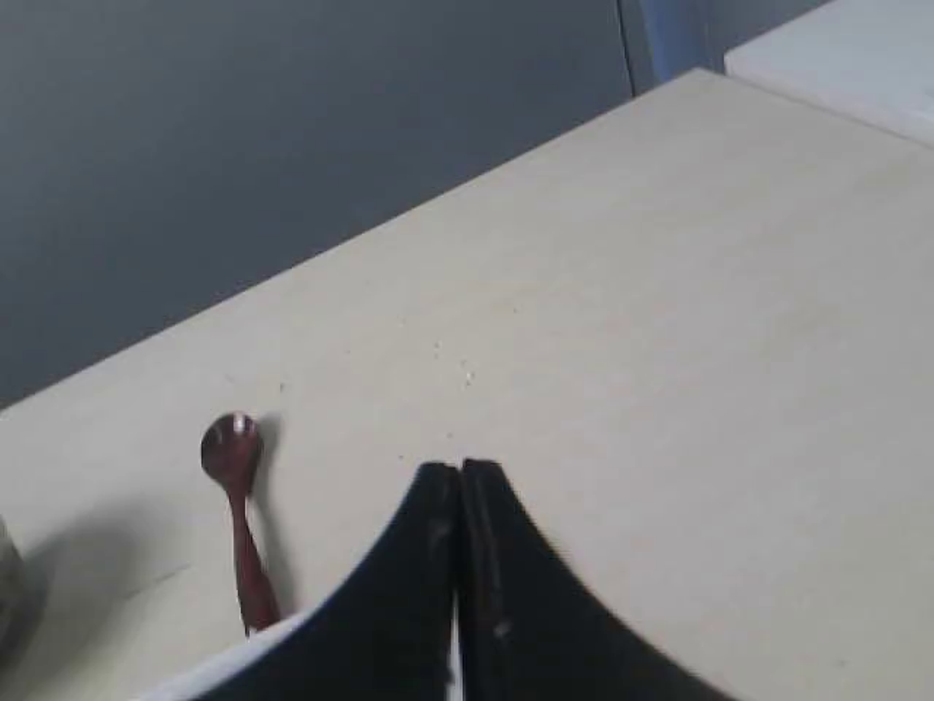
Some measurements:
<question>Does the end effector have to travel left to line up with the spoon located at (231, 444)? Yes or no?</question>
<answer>yes</answer>
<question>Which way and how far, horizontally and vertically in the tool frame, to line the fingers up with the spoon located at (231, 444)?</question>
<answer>left 147 mm and down 166 mm</answer>
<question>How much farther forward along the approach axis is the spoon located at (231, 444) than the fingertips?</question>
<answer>about 310 mm</answer>
